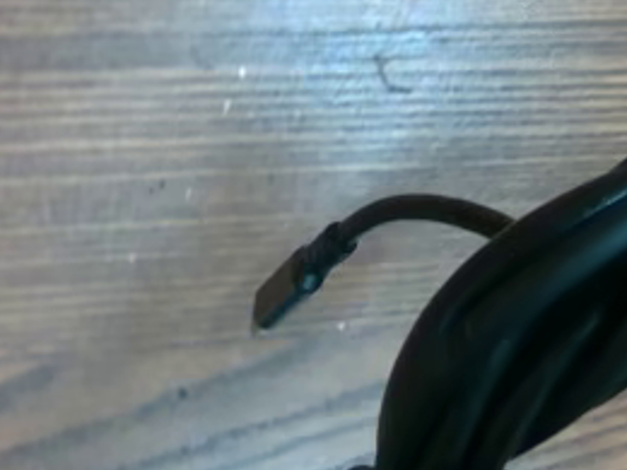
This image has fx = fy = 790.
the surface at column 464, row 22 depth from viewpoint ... 23.4 cm
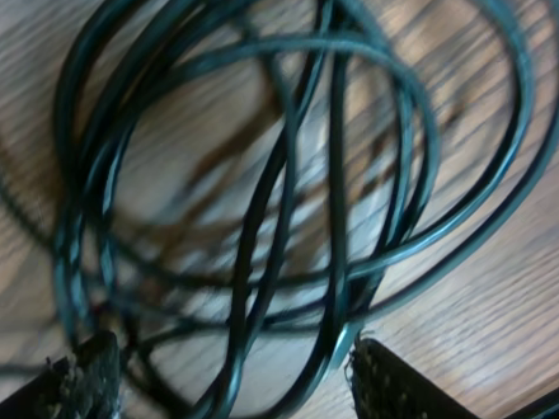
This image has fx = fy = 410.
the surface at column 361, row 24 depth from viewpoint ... 11.7 cm
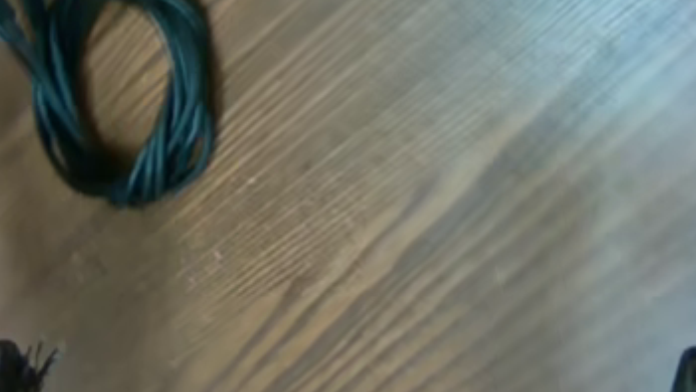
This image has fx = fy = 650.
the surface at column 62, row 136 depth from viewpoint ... 32.3 cm
